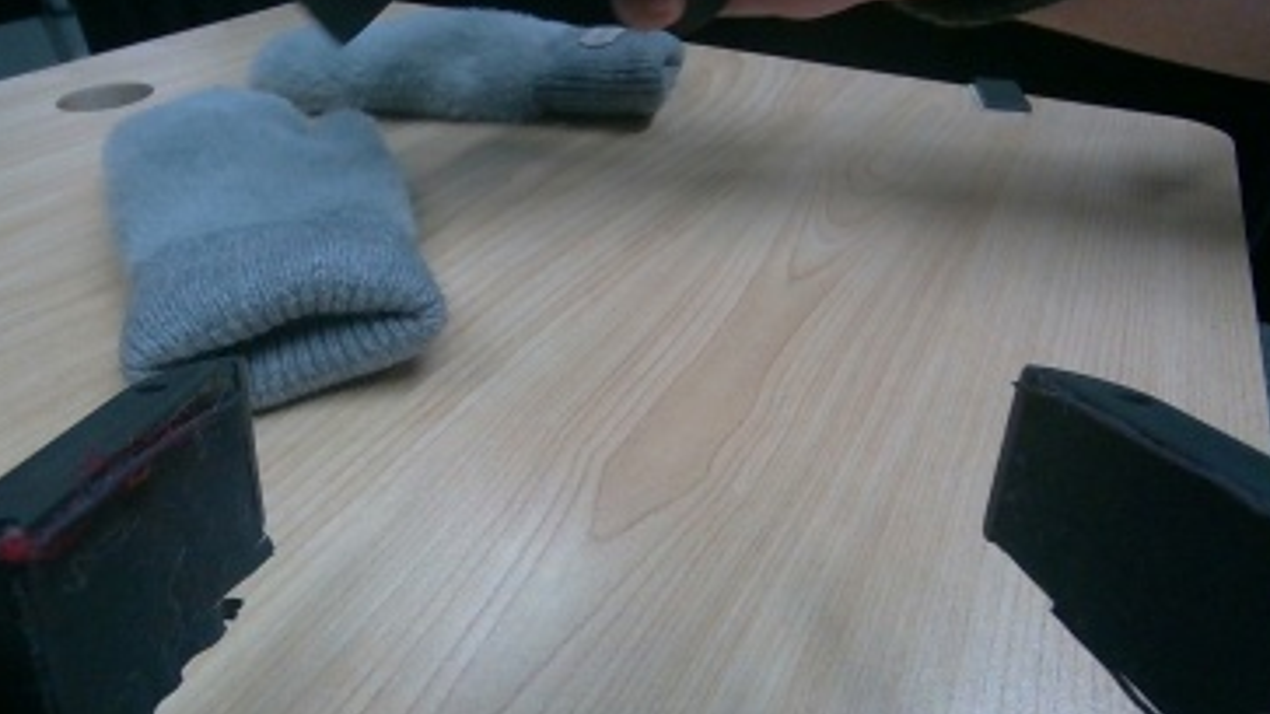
The longest measurement of the grey cloth at pixel 463,64 is around 215 millimeters.
The grey cloth at pixel 463,64 lies at roughly 368 millimeters from the camera.
